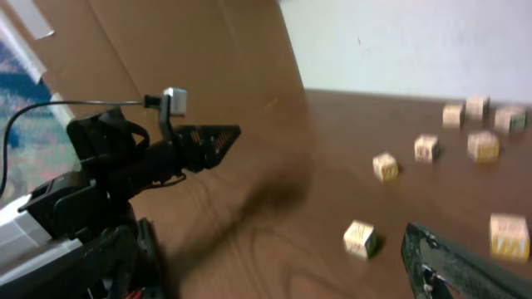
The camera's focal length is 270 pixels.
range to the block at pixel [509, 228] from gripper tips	13.4 inches
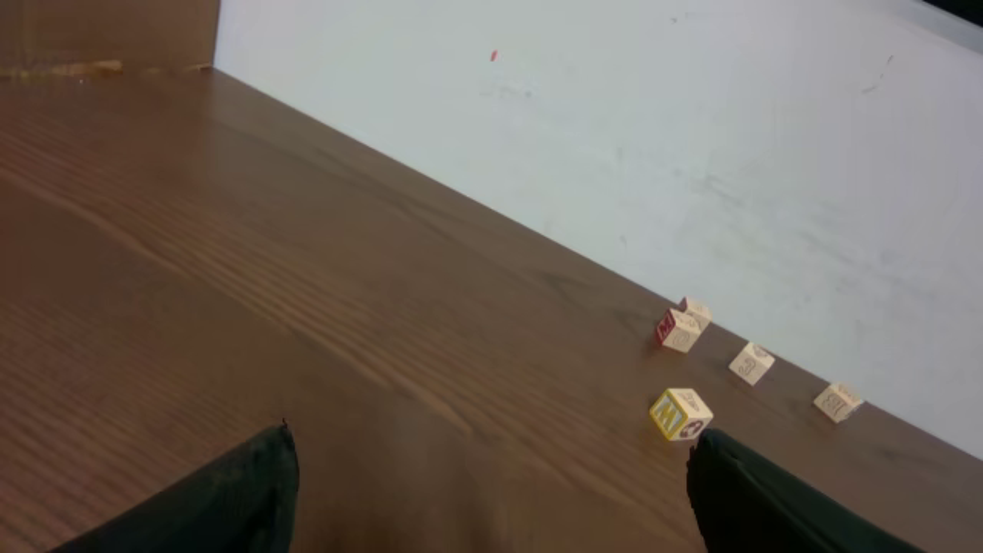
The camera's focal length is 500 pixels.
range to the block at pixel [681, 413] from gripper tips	13.3 inches
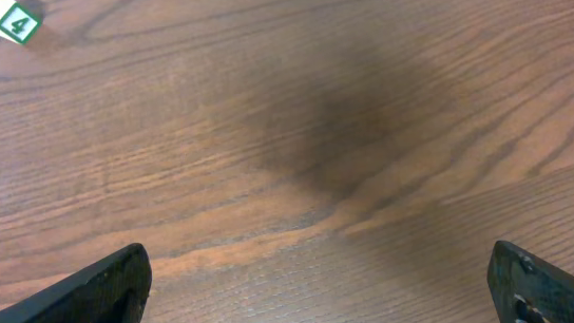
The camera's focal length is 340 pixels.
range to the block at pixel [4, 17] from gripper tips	14.9 inches
